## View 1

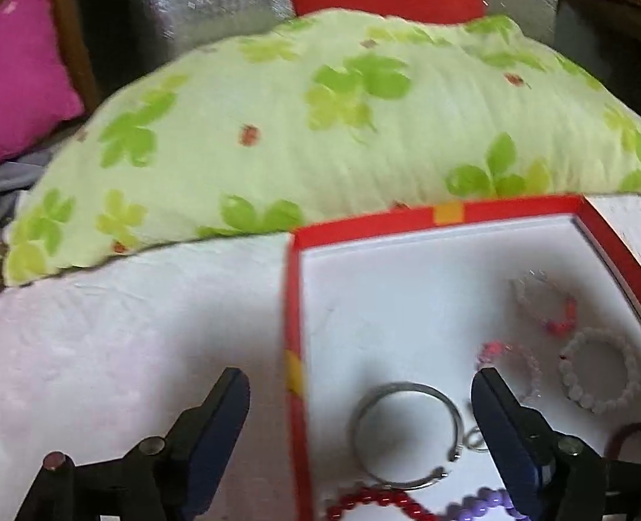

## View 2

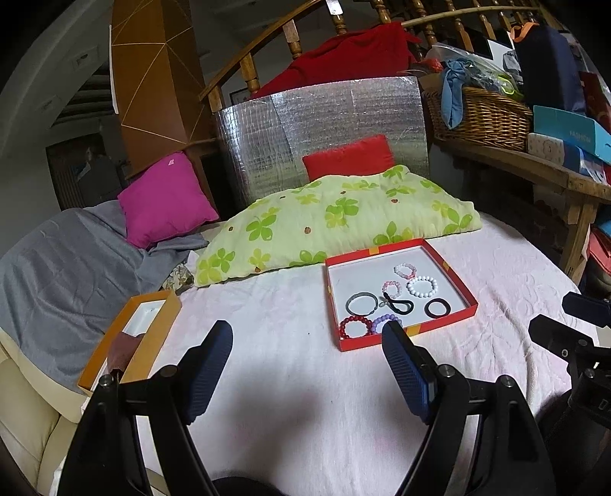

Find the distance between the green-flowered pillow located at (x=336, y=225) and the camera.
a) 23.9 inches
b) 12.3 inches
a)
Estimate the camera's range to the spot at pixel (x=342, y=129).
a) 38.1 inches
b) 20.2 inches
a)
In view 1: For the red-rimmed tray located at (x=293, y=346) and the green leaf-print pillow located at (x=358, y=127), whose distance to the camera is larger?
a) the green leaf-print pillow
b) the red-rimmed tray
a)
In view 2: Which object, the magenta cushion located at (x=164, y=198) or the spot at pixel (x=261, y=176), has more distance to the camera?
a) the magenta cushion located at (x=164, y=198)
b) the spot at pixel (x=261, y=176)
b)
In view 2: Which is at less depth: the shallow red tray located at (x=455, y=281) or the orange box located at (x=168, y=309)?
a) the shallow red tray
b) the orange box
a)
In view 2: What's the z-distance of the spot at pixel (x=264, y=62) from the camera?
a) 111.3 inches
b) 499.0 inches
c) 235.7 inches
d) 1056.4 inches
a)
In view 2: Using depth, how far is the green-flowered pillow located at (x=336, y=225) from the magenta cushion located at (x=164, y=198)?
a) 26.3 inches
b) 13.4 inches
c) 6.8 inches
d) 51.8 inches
a)
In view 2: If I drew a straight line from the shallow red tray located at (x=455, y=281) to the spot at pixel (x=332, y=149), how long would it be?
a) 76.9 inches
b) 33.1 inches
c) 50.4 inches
b)
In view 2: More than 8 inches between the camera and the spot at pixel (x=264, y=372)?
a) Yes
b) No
a)
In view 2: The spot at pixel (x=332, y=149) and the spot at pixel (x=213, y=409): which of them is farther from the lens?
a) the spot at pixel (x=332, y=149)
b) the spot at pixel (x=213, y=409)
a)
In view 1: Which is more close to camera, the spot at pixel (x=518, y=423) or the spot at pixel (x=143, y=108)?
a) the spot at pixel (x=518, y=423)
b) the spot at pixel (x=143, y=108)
a)
